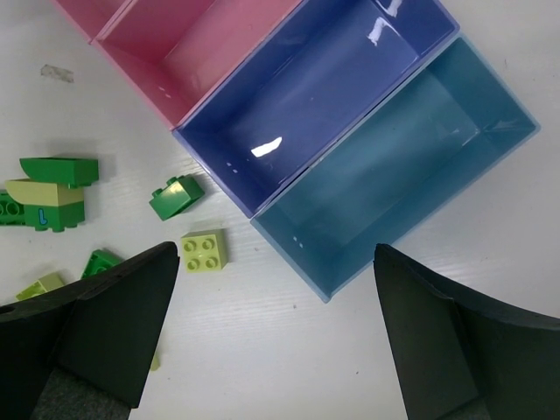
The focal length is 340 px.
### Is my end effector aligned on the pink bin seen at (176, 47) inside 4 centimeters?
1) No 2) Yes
1

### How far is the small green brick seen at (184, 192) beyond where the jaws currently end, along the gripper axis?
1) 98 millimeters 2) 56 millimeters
1

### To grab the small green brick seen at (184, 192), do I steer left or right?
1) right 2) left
2

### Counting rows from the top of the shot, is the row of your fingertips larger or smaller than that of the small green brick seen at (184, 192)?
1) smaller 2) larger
2

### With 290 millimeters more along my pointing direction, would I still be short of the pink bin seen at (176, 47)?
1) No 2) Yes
1

